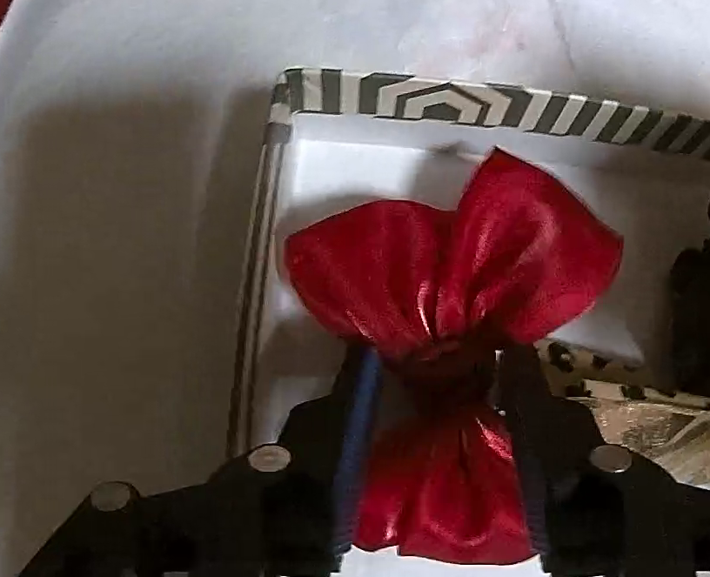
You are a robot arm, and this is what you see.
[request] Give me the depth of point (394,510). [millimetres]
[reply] Its depth is about 117 millimetres.
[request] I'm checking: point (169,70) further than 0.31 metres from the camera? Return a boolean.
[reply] false
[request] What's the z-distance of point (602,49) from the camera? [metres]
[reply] About 0.181 metres.
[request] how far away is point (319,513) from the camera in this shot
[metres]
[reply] That's 0.079 metres.
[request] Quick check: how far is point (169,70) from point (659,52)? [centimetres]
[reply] Just about 19.8 centimetres.
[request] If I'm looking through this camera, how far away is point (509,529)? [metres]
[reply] It's 0.120 metres away.
